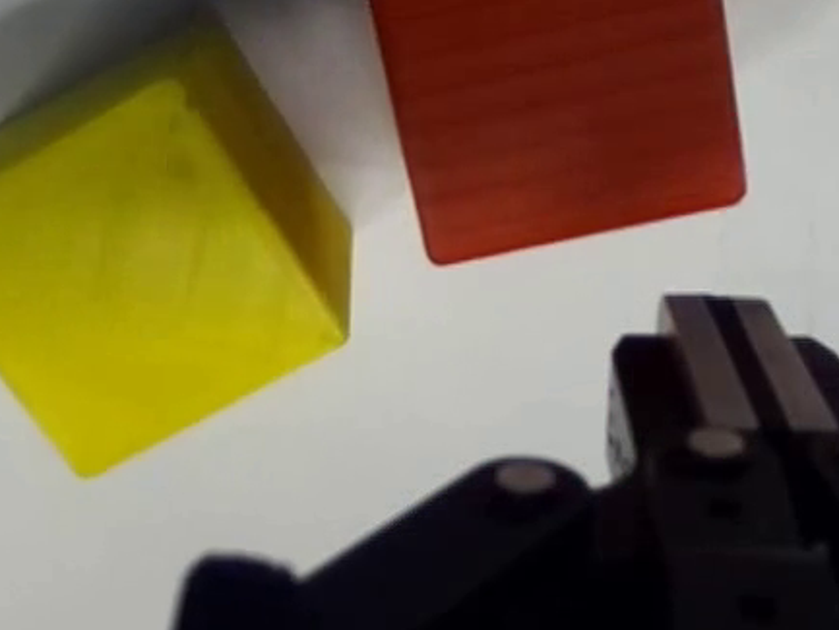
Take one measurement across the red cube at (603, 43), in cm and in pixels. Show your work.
True span ≈ 4.9 cm
Endpoints: (389, 89), (723, 19)
Span in the image = √((723 - 389)² + (89 - 19)²) = 341 px
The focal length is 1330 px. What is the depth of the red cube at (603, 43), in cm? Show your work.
Distance = focal length × true span / span in the image = 1330 × 4.9 / 341 = 19.1 cm
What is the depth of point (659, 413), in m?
0.138
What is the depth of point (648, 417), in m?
0.137
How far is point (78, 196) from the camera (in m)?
0.192
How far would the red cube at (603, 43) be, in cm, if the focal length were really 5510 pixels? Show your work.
Distance = focal length × true span / span in the image = 5510 × 4.9 / 341 = 79.2 cm
